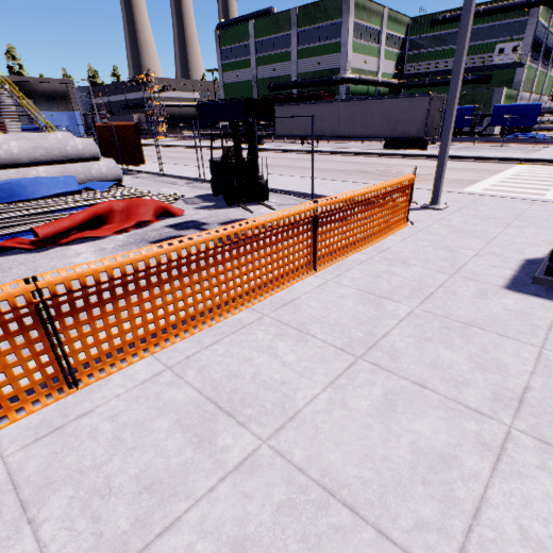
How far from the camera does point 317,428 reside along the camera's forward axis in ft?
7.88

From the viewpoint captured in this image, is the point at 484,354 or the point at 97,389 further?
the point at 484,354

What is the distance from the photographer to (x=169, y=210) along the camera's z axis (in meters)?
8.85

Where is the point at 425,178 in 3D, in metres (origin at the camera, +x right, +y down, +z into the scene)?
(6.39, -4.15, 14.58)

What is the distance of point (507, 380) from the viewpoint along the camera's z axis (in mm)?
2763

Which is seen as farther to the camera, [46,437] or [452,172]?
[452,172]

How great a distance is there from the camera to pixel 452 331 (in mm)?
3468

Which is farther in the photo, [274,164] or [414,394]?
[274,164]

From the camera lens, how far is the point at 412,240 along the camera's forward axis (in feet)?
20.4

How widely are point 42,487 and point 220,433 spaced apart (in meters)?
1.12

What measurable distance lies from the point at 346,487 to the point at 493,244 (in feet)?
18.1

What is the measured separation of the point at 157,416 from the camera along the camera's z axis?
258 centimetres

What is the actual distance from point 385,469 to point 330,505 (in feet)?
1.44

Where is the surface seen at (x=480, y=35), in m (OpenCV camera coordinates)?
(26.90, -31.55, 46.04)

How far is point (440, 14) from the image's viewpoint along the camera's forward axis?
159 ft

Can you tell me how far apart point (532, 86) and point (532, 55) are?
18.9 ft

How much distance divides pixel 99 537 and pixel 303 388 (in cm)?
162

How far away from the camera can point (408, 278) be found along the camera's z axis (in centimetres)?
473

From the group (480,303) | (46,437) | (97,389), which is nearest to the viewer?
(46,437)

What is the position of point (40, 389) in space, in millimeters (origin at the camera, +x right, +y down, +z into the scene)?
(-1874, 911, 2728)

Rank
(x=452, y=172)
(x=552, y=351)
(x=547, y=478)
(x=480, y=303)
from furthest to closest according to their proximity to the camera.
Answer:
(x=452, y=172), (x=480, y=303), (x=552, y=351), (x=547, y=478)

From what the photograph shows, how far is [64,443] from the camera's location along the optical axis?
2.39 m

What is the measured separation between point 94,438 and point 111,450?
0.20 m
